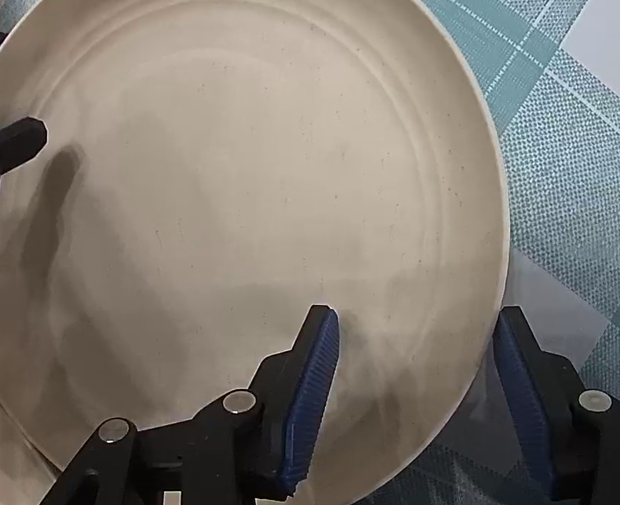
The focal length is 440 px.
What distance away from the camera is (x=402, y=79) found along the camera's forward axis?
0.408ft

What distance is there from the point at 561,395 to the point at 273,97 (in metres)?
0.12

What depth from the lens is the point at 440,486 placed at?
5.66 inches

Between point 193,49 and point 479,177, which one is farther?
point 193,49

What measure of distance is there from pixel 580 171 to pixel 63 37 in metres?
0.20

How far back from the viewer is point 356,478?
0.398 feet

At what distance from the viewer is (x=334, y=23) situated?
0.418 feet

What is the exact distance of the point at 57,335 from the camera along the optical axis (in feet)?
0.49

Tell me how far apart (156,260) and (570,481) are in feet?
0.44

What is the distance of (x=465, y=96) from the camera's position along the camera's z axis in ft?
0.37

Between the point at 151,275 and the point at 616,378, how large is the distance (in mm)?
177

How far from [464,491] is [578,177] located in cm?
12.7

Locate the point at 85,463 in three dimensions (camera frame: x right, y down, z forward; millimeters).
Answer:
(-43, 38, 66)

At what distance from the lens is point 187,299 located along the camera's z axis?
144mm

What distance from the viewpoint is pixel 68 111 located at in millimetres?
145

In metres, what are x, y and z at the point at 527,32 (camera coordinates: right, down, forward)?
(0.077, -0.081, 0.132)

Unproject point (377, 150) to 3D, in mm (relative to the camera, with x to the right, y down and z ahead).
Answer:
(20, -31, 132)

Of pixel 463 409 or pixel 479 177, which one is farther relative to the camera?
pixel 463 409

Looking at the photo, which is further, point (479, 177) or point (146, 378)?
point (146, 378)

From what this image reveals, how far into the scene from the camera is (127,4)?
0.437 ft

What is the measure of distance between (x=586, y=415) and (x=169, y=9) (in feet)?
0.56
